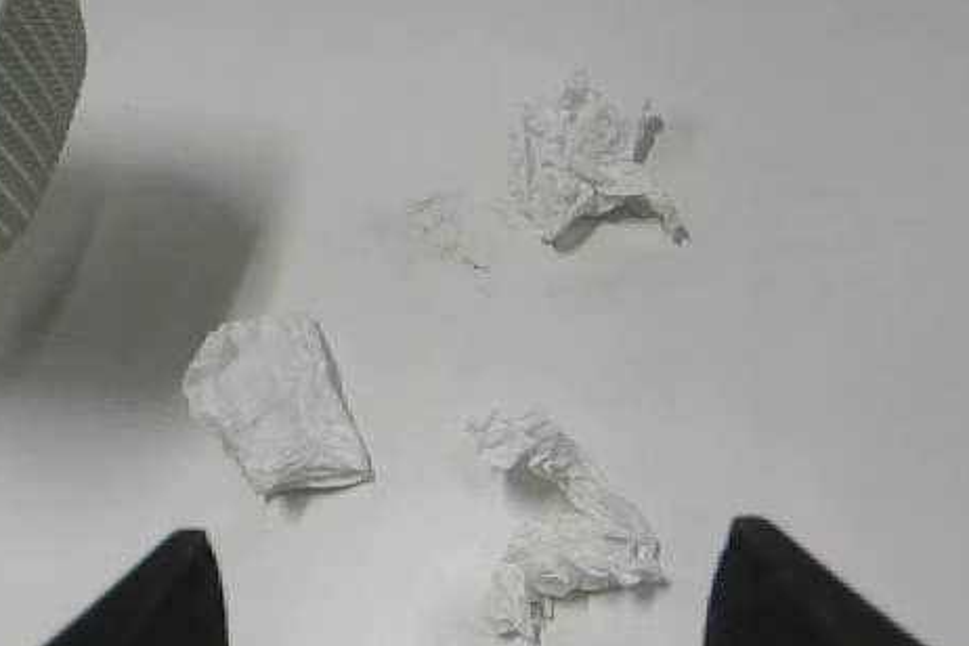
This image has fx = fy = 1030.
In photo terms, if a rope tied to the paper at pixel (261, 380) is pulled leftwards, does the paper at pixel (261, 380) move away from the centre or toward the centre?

away from the centre

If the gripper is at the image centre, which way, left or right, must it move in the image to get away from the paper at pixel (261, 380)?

right

